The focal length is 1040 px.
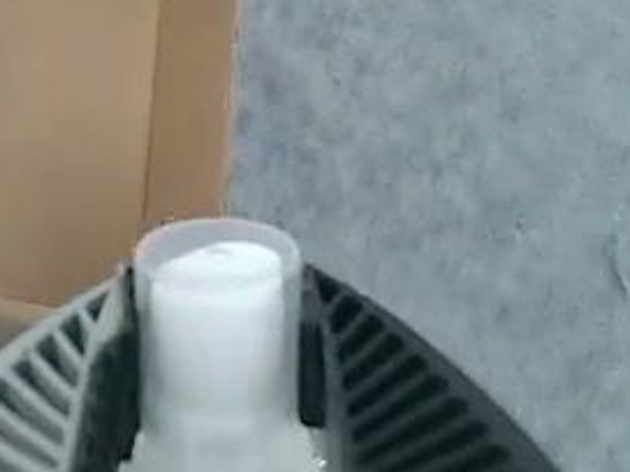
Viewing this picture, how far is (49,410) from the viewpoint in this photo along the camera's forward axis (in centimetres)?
10.7

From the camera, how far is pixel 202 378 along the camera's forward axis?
0.129 m

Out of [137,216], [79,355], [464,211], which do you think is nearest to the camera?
[79,355]

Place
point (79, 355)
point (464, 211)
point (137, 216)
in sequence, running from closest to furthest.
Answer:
point (79, 355) → point (137, 216) → point (464, 211)

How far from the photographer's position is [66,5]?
0.362 metres

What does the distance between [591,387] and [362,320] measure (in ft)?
1.206

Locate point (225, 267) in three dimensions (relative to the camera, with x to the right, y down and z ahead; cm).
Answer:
(-1.1, 0.4, 13.2)

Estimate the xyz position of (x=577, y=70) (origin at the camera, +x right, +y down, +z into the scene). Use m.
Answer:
(0.131, -0.083, 0.524)

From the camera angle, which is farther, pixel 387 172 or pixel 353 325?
pixel 387 172

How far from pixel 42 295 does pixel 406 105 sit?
0.637ft

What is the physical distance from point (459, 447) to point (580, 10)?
0.473m

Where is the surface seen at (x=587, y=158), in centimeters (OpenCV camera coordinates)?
(13.2, -3.8, 51.1)

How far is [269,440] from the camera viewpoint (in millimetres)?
134

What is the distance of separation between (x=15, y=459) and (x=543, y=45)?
17.89 inches

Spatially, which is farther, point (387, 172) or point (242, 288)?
point (387, 172)

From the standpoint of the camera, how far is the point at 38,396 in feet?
0.357

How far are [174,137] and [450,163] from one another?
15.3 cm

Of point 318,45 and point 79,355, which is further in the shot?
point 318,45

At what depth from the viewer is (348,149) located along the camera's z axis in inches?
16.87

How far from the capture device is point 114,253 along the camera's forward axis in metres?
0.343

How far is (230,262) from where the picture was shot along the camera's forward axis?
0.437 feet

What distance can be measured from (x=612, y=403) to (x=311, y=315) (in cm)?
37.2

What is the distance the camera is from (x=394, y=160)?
0.441 meters
